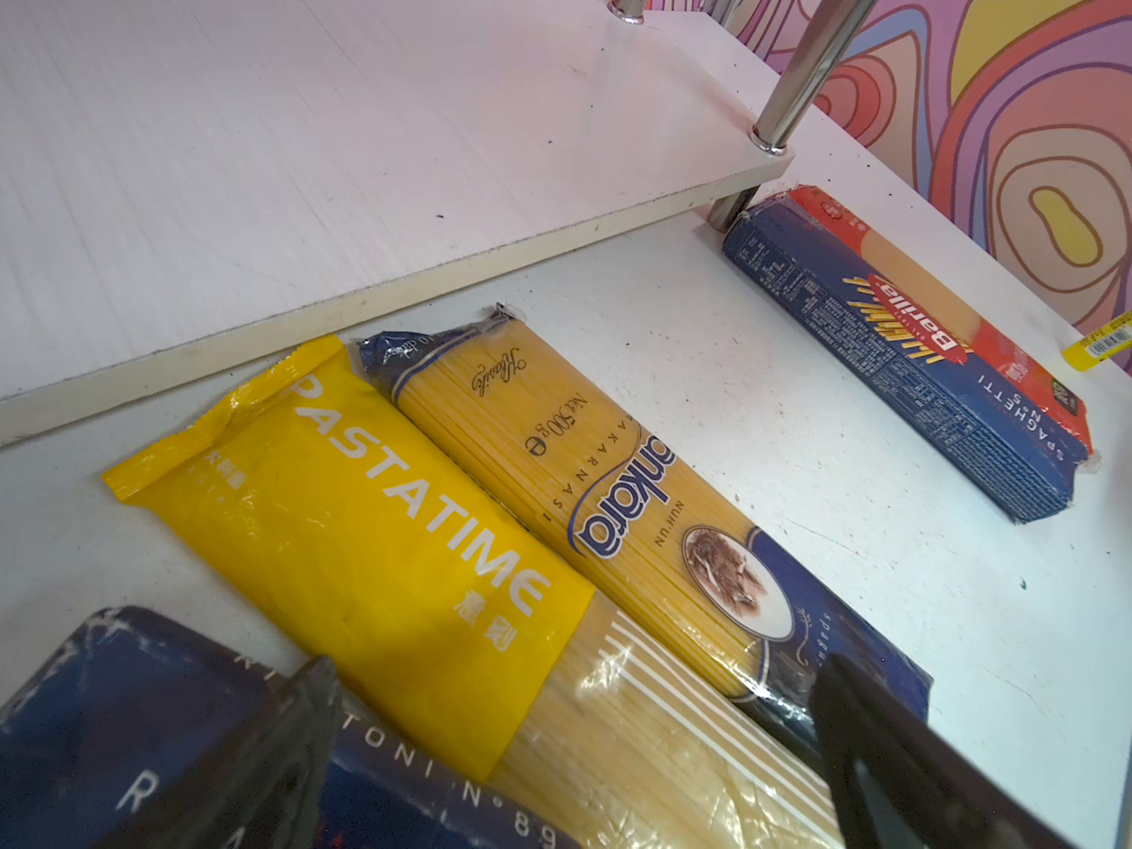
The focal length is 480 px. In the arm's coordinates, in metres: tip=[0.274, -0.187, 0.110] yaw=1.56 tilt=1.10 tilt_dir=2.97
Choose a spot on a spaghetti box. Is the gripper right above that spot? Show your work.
Spaghetti box: pixel (1000, 417)
Spot straight below the gripper: (504, 721)
Error right in the image ≈ 0.312 m
Error up in the image ≈ 0.161 m
Image right, in the arm's axes = (cos(yaw), sin(yaw)) = (cos(1.56), sin(1.56)) = (0.011, 1.000)
Image up, in the arm's axes = (-sin(yaw), cos(yaw)) = (-1.000, 0.011)
Move = error right * image right + error up * image up = 0.312 * (0.011, 1.000) + 0.161 * (-1.000, 0.011) = (-0.158, 0.314) m
Goal = tip + move = (0.274, -0.187) + (-0.158, 0.314) = (0.116, 0.127) m
Length of the move = sqrt((-0.158)^2 + 0.314^2) = 0.352 m
Lined up (within 0.02 m)? 0.352 >= 0.02, so no
